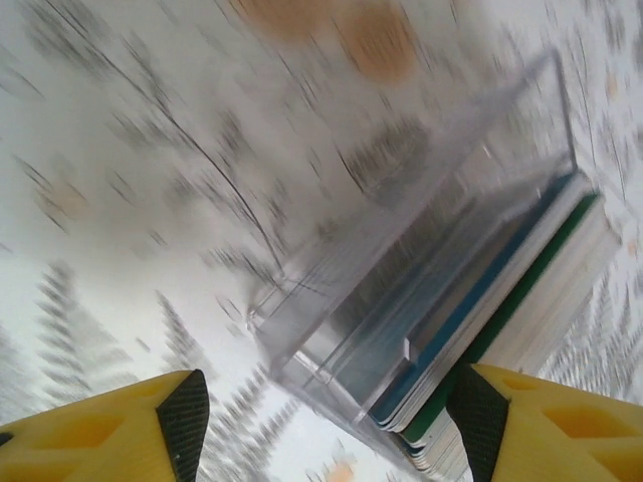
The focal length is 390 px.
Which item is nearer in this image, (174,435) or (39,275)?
(174,435)

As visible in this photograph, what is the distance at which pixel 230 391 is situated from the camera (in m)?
0.143

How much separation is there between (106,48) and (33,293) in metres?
0.071

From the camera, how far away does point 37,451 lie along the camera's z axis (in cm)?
5.9

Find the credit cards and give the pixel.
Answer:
(507, 291)

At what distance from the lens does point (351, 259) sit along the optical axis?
15.5 cm

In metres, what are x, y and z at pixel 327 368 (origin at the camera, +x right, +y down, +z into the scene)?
(0.001, 0.051, 0.159)

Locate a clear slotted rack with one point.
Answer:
[402, 231]

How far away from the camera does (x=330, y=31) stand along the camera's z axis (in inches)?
5.26

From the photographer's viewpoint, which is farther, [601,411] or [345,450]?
[345,450]

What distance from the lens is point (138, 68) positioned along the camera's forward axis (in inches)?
4.35

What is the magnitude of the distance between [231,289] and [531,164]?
15.7 cm

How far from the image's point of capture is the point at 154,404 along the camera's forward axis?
0.072m

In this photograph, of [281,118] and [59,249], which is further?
[281,118]

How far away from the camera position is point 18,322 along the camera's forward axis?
0.358 feet

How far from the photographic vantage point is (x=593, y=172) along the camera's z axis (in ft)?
0.716

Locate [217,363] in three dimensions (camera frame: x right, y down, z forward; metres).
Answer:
(-0.038, 0.043, 0.138)

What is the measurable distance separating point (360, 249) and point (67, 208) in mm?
99
